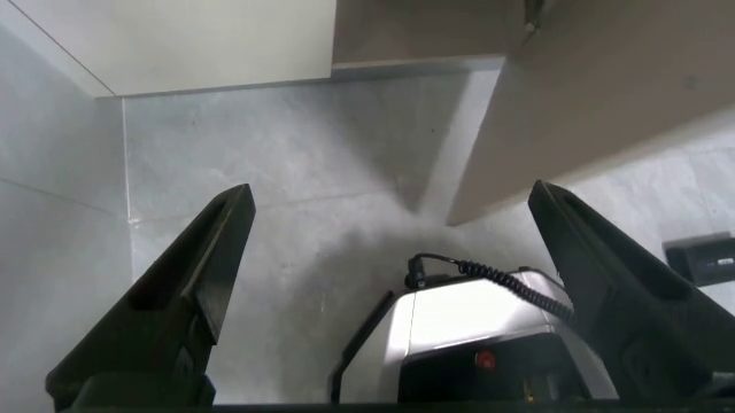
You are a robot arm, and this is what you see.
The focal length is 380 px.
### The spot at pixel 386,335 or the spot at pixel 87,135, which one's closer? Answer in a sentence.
Of the spot at pixel 386,335 and the spot at pixel 87,135, the one nearer the lens is the spot at pixel 386,335.

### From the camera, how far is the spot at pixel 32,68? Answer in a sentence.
Seen from the camera, the spot at pixel 32,68 lies at a depth of 20.9 in.

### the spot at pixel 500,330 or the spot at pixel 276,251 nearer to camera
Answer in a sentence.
Weighing the spot at pixel 500,330 against the spot at pixel 276,251 for camera distance, the nearer is the spot at pixel 500,330.

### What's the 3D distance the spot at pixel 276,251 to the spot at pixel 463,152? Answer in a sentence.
Measured point to point, the spot at pixel 276,251 and the spot at pixel 463,152 are 19.0 in apart.

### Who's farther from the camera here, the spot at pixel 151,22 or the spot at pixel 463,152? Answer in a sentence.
Depth comparison of the spot at pixel 151,22 and the spot at pixel 463,152: the farther is the spot at pixel 463,152.

